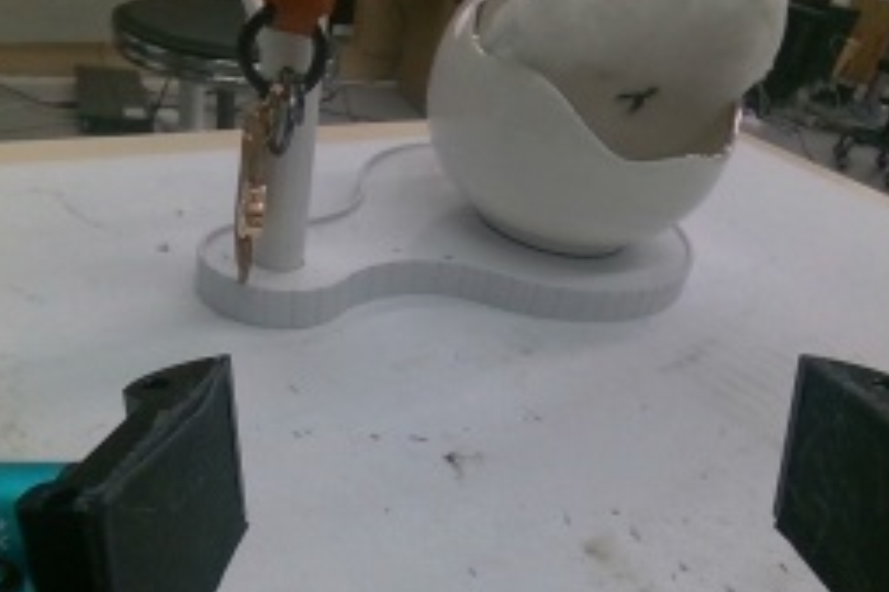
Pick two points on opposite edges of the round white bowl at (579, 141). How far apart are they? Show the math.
True size ≈ 12.3 cm
Opposite edges: (435, 62), (689, 210)
Size in pixels = √((689 − 435)² + (210 − 62)²) = 294 px
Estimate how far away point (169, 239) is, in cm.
31.4
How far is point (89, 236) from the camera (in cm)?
30.4
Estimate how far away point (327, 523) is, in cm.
20.7
